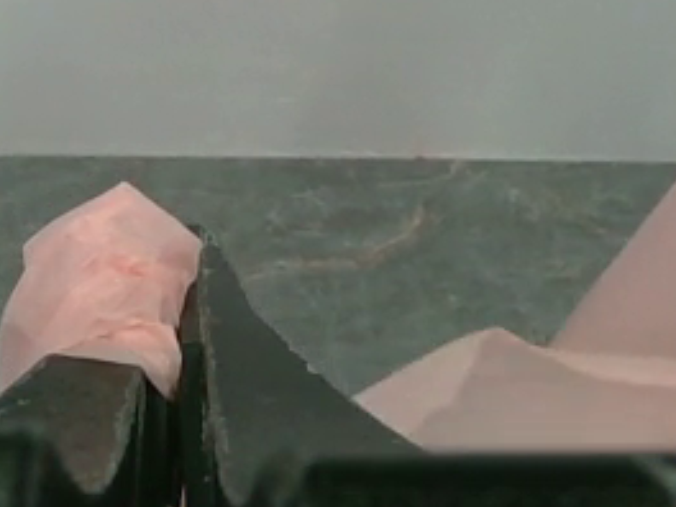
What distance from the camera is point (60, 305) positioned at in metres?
0.109

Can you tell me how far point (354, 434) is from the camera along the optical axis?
82 mm

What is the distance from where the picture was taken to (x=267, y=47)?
2.363 feet

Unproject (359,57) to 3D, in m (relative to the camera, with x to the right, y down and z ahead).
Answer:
(0.015, -0.143, 0.729)

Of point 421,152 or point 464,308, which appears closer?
point 464,308

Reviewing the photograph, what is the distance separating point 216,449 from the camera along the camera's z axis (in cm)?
7.5

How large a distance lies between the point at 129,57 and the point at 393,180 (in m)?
0.218

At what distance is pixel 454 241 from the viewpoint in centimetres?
72.4

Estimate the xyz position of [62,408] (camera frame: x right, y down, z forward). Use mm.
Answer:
(-23, 13, 84)

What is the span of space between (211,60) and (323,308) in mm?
203

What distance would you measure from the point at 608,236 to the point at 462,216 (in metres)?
0.100

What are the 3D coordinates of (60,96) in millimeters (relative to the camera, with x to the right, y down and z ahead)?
(-213, -120, 742)

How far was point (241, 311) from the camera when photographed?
11.5 centimetres

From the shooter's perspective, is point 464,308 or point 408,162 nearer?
point 464,308

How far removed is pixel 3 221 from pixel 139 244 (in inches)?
25.05

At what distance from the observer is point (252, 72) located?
0.734m

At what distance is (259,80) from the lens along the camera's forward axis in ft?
2.427

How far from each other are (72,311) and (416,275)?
0.596 metres

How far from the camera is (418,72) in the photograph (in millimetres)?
740

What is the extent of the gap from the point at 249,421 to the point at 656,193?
73.1 cm
